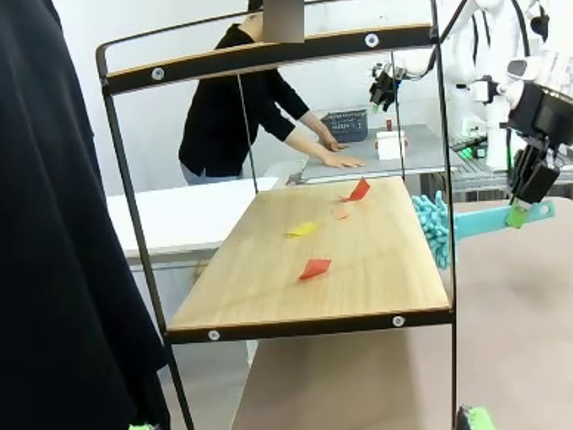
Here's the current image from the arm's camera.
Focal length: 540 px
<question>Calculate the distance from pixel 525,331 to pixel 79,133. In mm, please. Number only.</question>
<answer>567</answer>
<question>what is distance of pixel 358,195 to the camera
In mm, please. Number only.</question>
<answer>637</answer>
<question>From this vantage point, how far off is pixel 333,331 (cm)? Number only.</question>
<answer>35.1</answer>
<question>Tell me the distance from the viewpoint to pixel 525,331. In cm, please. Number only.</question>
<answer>58.3</answer>
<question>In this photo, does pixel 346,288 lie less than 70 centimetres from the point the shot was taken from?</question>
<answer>Yep</answer>
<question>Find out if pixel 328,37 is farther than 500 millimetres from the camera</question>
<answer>Nope</answer>
